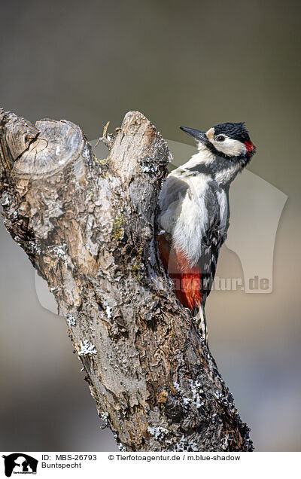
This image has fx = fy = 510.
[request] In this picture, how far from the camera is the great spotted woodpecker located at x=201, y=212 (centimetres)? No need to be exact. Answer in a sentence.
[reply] The image puts the great spotted woodpecker located at x=201, y=212 at a depth of 42 cm.
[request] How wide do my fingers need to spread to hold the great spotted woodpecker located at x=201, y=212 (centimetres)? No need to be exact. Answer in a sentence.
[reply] The estimated width of the great spotted woodpecker located at x=201, y=212 is 6 cm.
